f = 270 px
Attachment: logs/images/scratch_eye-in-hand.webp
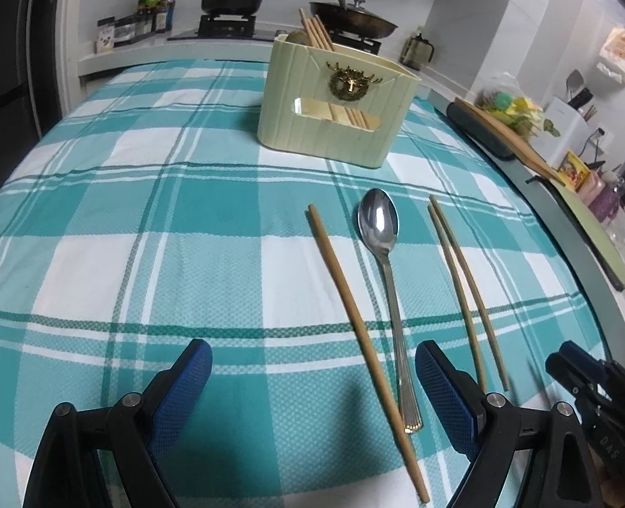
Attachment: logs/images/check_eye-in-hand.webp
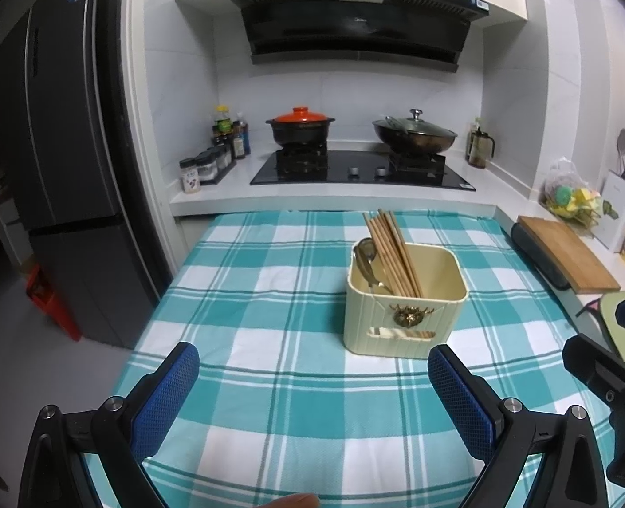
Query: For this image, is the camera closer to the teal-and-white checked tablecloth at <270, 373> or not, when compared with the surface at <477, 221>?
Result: yes
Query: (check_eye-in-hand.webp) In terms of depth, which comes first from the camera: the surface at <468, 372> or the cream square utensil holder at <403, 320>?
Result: That would be the surface at <468, 372>.
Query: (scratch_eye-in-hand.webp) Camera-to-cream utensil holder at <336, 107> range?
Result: Roughly 267 mm from the viewpoint.
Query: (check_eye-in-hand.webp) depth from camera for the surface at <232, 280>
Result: About 547 mm from the camera.
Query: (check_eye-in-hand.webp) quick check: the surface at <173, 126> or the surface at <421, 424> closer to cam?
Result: Looks like the surface at <421, 424>.
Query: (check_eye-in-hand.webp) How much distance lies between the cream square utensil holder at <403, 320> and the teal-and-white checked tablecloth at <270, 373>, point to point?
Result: I get 202 mm.
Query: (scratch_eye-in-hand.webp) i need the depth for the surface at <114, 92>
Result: The surface at <114, 92> sits about 357 mm away.
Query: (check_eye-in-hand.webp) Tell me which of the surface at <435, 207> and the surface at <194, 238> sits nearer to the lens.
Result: The surface at <435, 207> is in front.
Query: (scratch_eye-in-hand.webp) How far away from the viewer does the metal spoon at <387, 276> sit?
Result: Roughly 208 mm from the viewpoint.
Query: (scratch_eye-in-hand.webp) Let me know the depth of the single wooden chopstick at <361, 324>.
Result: 172 mm, roughly.
